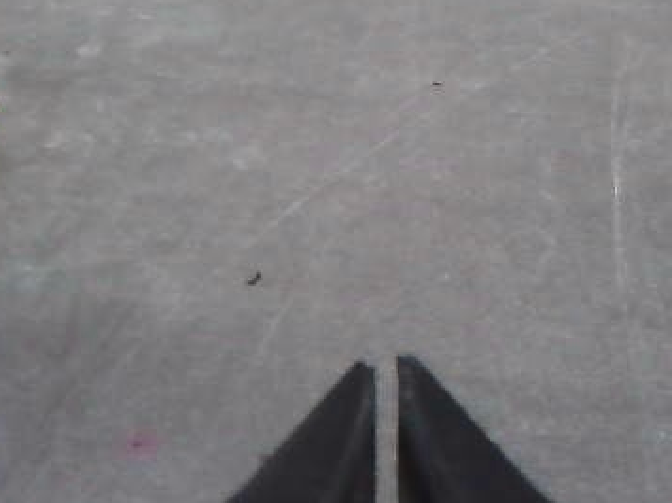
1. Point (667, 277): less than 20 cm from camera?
no
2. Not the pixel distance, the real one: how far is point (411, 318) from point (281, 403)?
They're about 5.9 cm apart.
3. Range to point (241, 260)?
Close to 32.6 cm.
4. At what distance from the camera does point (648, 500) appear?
I'd say 24.7 cm.
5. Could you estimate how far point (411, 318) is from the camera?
Estimated at 30.4 cm.
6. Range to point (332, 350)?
Depth: 29.0 cm.
